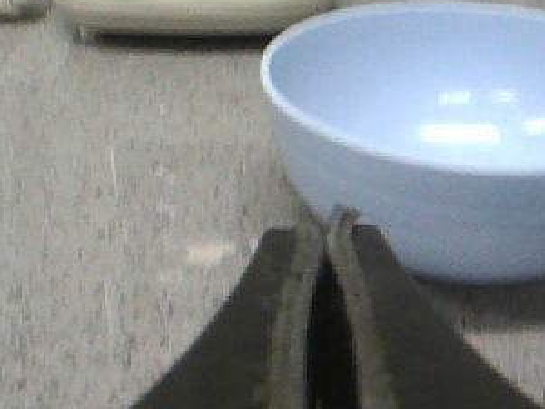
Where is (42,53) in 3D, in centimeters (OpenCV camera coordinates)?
(-11.5, -7.6, 44.9)

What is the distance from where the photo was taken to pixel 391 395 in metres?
0.079

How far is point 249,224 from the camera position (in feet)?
1.005

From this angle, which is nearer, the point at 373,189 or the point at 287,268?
the point at 287,268

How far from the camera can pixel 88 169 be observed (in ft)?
1.122

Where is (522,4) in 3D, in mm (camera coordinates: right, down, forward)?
(151, -120, 522)

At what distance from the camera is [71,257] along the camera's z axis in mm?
291

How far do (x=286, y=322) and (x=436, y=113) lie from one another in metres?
0.253

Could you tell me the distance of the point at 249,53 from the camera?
0.448 m

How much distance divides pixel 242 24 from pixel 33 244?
18.1 cm

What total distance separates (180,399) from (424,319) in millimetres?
28

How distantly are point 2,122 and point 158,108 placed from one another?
6.4cm

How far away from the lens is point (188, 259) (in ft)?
0.949

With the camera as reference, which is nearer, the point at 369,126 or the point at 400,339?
the point at 400,339

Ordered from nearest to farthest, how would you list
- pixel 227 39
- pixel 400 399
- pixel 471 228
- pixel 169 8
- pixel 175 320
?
pixel 400 399 → pixel 471 228 → pixel 175 320 → pixel 169 8 → pixel 227 39

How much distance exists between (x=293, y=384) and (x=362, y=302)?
0.018 meters

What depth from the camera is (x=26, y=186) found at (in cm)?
33.1

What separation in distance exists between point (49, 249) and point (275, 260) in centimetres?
19.7

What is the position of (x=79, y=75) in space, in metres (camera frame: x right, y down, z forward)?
(-0.091, -0.061, 0.422)

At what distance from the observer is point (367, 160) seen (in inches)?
9.14

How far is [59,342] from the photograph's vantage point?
25.5 cm

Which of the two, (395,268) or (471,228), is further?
(471,228)

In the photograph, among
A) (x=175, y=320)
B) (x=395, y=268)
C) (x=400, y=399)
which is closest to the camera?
(x=400, y=399)
